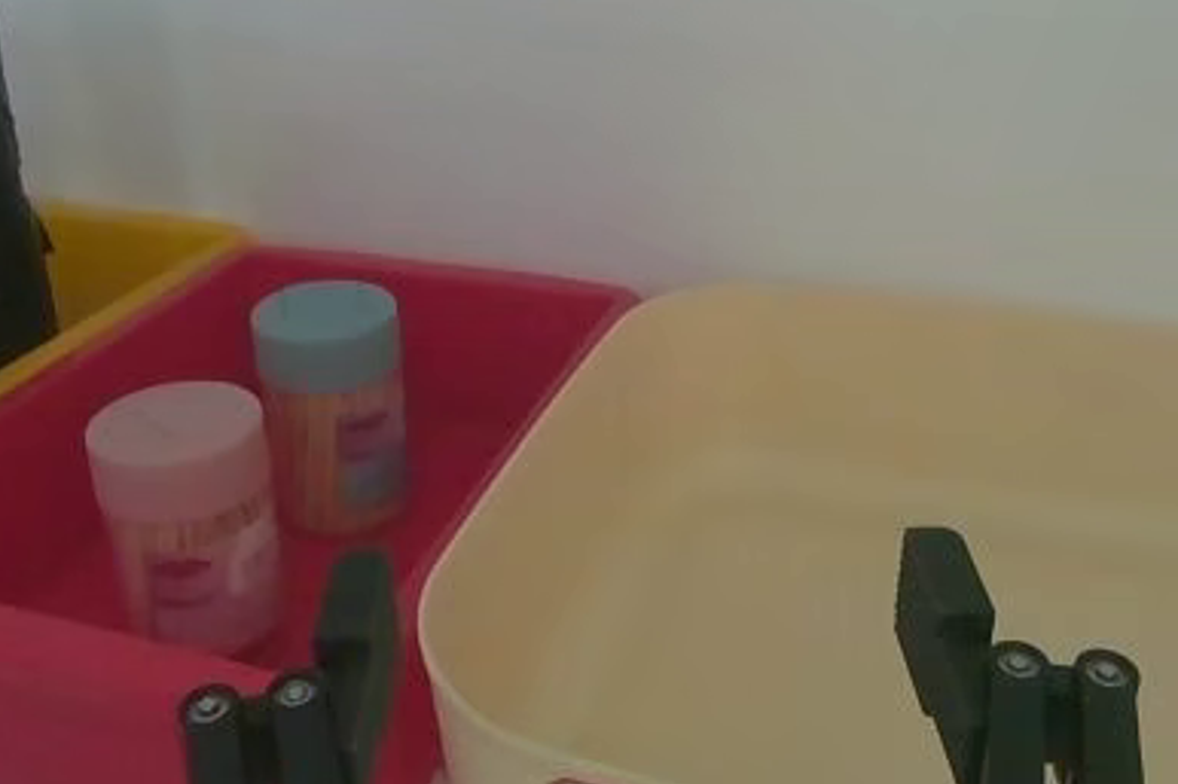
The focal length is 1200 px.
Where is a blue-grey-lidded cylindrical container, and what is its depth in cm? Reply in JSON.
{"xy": [328, 334], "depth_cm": 39.5}
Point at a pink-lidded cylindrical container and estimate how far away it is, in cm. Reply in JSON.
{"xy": [178, 449], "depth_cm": 32.8}
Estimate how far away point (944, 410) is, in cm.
43.8
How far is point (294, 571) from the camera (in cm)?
40.5
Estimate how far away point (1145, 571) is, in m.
0.405
